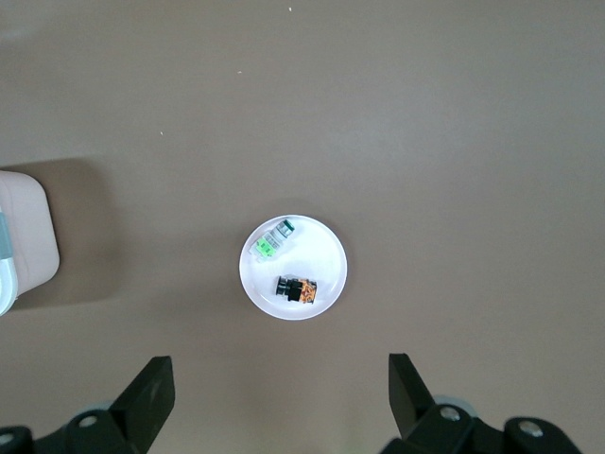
**Question:** i wonder if the white plate is wider than 300 mm
(a) Yes
(b) No
**Answer:** b

**Question:** Give me the range from the camera to the white plate.
(a) 641 mm
(b) 443 mm
**Answer:** a

